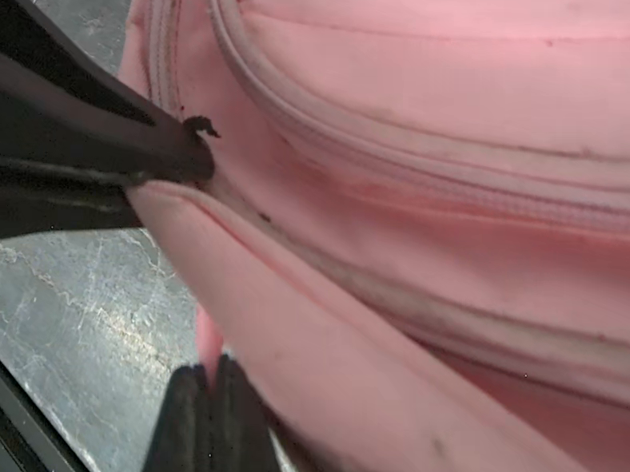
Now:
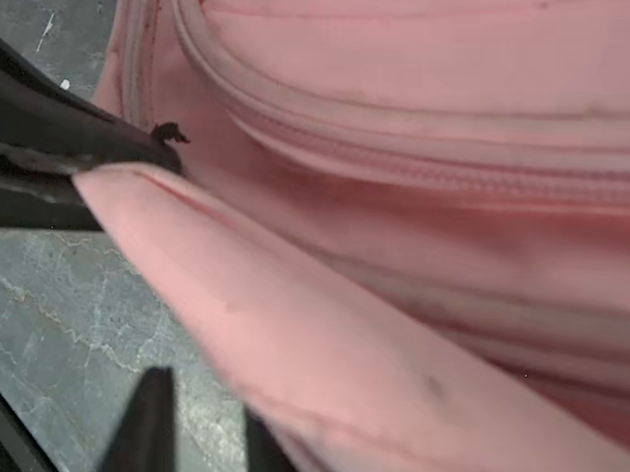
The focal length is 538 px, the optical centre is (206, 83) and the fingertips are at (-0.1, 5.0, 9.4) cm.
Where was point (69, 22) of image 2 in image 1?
out of view
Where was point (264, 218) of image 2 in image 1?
[291, 229]
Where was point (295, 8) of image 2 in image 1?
[328, 18]
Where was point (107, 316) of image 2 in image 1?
[102, 281]
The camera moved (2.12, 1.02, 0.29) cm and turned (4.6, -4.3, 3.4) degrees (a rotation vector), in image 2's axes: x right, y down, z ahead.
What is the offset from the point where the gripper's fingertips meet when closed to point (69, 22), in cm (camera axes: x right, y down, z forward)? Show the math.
Same point in image 1: out of view, so can't triangulate
Estimated depth ≈ 33.6 cm
Right of the camera ≈ -8.6 cm
Down from the camera ≈ -3.6 cm
Offset = (right, down, depth) - fingertips = (-8.6, -3.6, 33.6) - (-0.1, 5.0, 9.4) = (-8.5, -8.6, 24.2) cm
Between the fingers? no
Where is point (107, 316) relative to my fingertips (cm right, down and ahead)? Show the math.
Same point in image 1: (102, 281)
Lens distortion: small
With the camera's turn undone = (102, 281) rotated by (-4.6, 4.3, -3.4) degrees = (154, 334)
Parallax in x = 154 - 107 = 47 px
Pixels from centre = 154 - 206 = -52 px
Depth = (focal length · move right - pixels from centre · move ahead) / parallax = (538 · 2.12 - (-52) · 0.29) / 47 = (1140.56 - (-15.08)) / 47 = 1155.64 / 47 = 24.6 cm
Right of the camera ≈ -4.6 cm
Down from the camera ≈ 10.0 cm
Offset = (right, down, depth) - fingertips = (-4.6, 10.0, 24.6) - (-0.1, 5.0, 9.4) = (-4.5, 5.0, 15.2) cm
Between the fingers? no
